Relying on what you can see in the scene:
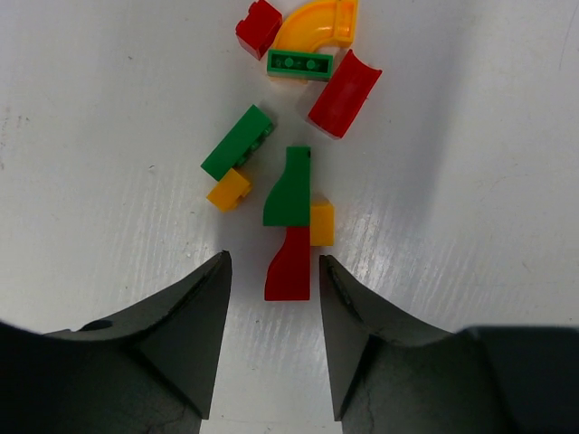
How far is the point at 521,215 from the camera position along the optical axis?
0.157 m

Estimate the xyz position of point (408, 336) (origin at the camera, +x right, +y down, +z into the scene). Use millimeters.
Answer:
(23, 22, 67)

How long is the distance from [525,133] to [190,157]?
0.474 feet

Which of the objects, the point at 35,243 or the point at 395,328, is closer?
the point at 395,328

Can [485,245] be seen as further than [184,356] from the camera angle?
Yes

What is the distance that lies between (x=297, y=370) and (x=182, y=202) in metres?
0.097

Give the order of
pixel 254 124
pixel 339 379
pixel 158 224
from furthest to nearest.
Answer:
pixel 158 224 > pixel 254 124 > pixel 339 379

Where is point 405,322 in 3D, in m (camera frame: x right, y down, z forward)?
(0.027, 0.023, 0.080)

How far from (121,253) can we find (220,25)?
0.108 m

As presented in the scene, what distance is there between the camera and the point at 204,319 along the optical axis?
0.099 metres

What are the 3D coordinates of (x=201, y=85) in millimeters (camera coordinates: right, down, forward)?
(-36, -56, 147)

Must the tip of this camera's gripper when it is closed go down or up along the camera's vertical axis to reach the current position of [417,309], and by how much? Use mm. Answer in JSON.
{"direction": "down", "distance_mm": 25}

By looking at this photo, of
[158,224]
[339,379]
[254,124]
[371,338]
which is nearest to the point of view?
[371,338]

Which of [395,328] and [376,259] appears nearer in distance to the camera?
[395,328]

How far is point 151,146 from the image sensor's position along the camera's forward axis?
0.152m

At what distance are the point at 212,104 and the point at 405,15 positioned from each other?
3.42 inches

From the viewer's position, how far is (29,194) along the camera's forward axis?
0.156 metres

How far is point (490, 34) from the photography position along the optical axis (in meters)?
0.143

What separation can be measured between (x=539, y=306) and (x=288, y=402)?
13.0 cm

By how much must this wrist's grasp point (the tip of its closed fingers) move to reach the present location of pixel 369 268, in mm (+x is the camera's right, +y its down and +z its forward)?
(43, 5, 13)

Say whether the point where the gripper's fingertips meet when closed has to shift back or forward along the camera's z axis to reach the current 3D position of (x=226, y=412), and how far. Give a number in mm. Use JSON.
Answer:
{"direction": "forward", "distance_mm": 28}

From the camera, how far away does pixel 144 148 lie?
5.99 inches

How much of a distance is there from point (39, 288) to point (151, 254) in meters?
0.057

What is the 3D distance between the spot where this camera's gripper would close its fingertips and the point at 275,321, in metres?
0.035

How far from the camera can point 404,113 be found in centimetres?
14.9

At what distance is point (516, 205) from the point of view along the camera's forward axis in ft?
0.513

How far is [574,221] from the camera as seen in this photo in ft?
0.517
